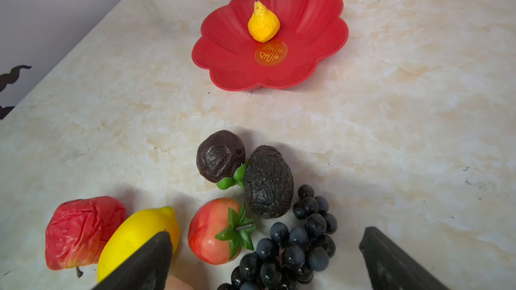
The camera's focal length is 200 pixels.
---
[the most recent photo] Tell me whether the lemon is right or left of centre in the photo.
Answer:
Left
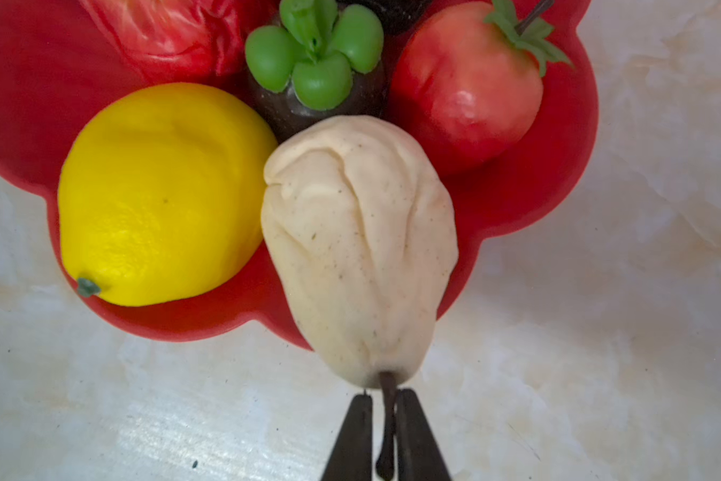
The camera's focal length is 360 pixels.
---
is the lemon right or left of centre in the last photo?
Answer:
Left
